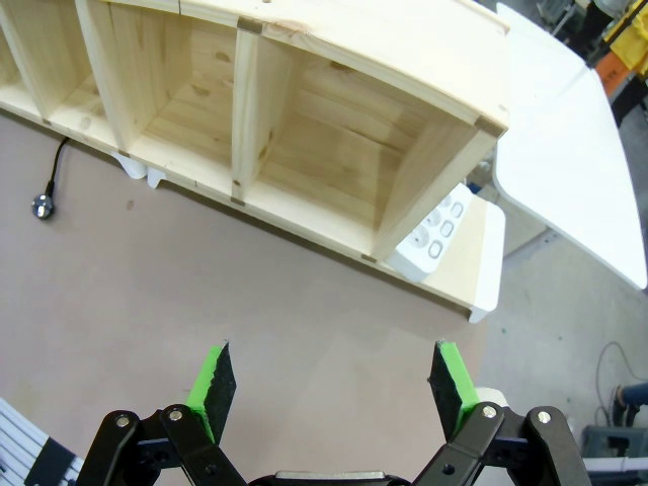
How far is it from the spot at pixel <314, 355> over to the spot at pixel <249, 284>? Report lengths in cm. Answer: 13.2 centimeters.
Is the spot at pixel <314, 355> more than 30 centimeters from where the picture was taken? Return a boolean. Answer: True
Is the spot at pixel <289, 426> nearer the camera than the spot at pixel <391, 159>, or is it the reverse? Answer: The spot at pixel <289, 426>.
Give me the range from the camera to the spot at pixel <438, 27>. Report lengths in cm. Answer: 27.2 centimeters.
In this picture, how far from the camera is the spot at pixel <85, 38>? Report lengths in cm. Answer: 27.8 centimeters.
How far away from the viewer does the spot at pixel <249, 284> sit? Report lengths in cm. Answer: 49.8 centimeters.
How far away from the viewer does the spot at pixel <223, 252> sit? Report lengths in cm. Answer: 50.7 centimeters.
